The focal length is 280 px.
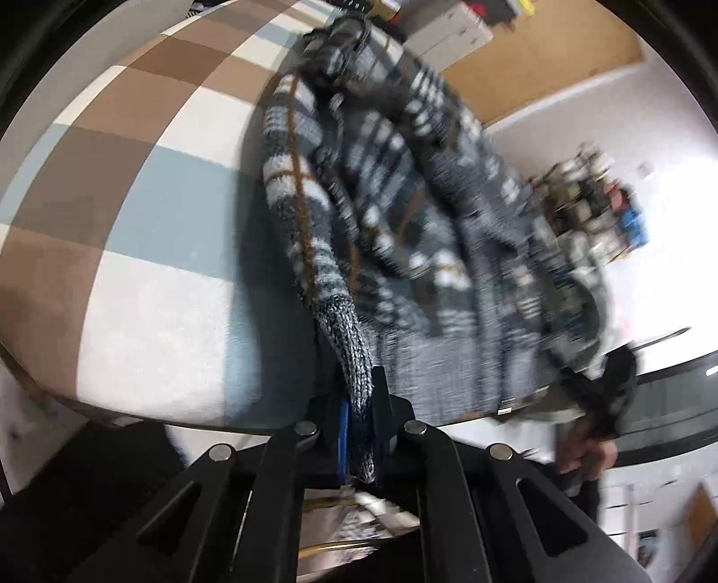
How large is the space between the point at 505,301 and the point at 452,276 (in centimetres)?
9.5

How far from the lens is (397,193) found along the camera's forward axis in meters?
0.19

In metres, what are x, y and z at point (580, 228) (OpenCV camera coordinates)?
(1.213, -0.405, 1.143)

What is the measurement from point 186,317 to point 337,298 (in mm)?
62

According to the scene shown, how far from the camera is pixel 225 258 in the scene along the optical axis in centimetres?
11.0

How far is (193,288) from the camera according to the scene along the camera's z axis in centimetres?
9.7

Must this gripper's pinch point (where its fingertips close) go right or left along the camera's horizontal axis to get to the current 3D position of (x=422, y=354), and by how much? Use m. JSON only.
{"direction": "right", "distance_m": 0.040}

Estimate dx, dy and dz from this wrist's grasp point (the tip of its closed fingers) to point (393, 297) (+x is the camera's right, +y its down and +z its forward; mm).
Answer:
(19, -37, 35)

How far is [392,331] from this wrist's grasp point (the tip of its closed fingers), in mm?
39

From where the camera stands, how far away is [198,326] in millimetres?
96

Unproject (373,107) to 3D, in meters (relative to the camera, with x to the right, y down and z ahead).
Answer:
(0.010, -0.164, 0.192)

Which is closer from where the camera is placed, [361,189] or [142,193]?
[142,193]

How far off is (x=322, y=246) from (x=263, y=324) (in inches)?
1.69

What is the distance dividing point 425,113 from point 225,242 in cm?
21.0

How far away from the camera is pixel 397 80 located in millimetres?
198

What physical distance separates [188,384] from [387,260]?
12.6 cm

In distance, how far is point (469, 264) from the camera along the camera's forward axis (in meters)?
0.23

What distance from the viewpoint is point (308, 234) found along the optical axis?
11.6 cm

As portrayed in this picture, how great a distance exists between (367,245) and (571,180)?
5.480ft

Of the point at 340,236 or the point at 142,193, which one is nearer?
the point at 142,193

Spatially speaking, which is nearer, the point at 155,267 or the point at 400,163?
the point at 155,267

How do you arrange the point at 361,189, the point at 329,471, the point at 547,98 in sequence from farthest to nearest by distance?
the point at 547,98, the point at 361,189, the point at 329,471

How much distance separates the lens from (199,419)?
89 millimetres

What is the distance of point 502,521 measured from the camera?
43mm

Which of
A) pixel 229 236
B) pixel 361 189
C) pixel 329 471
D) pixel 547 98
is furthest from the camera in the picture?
pixel 547 98

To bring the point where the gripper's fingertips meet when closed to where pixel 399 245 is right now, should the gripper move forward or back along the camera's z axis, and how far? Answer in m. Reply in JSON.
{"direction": "forward", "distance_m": 0.044}

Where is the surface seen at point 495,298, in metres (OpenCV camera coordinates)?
(0.129, -0.004, 0.245)
